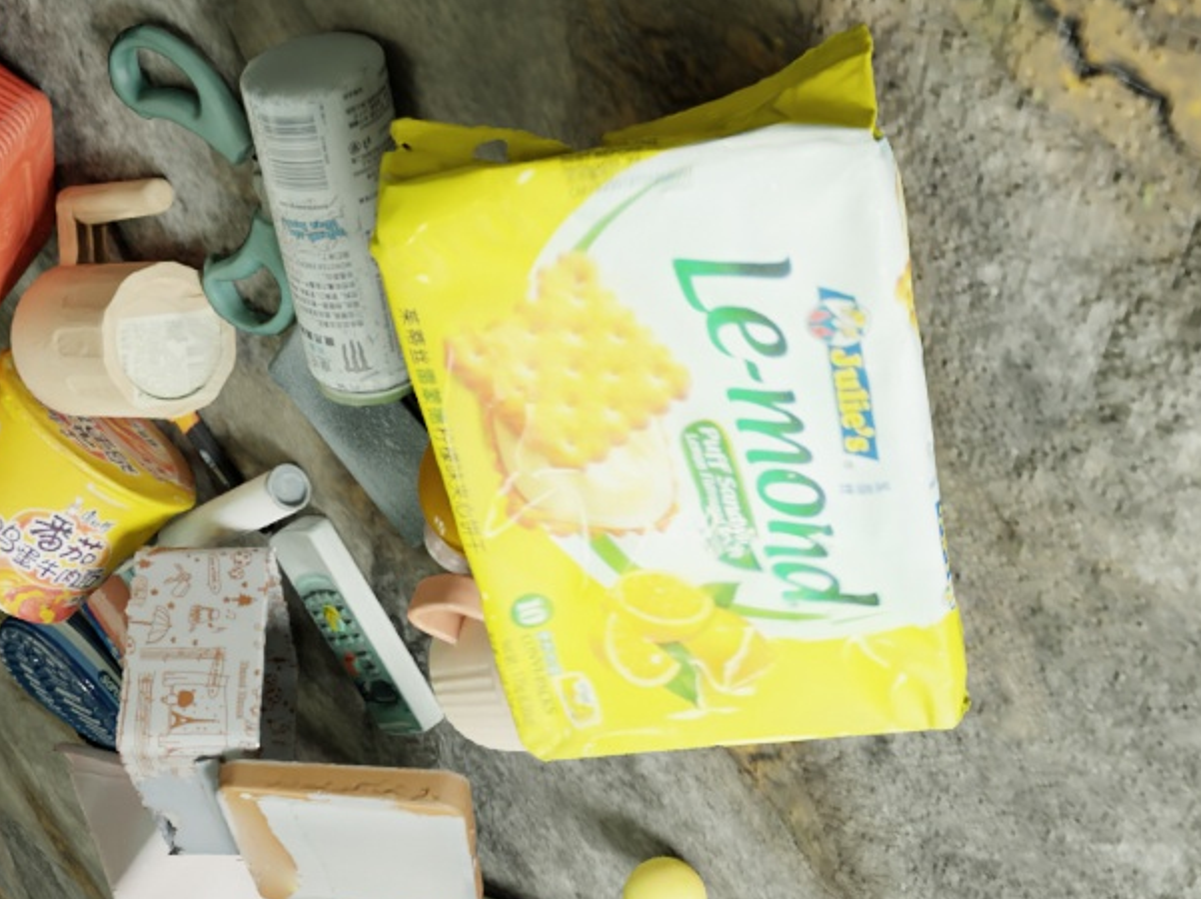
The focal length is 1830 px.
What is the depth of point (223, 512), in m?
1.055
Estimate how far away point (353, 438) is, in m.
0.868
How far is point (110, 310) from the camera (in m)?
0.920
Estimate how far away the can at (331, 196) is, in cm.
75.7
